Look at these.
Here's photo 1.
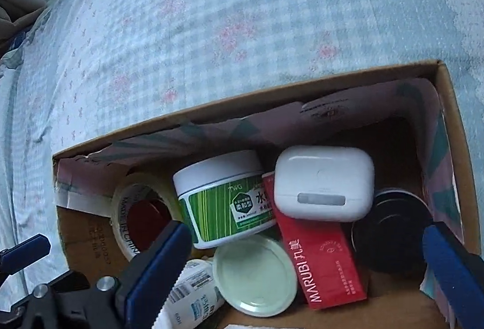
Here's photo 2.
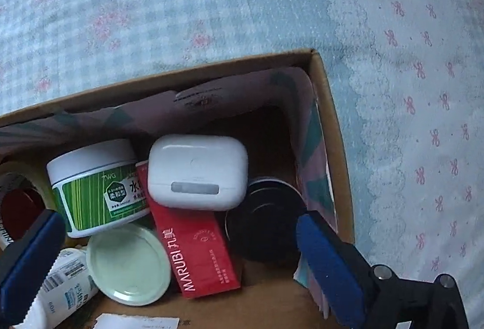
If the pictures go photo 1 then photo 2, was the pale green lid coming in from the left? No.
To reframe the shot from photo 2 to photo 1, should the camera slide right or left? Left.
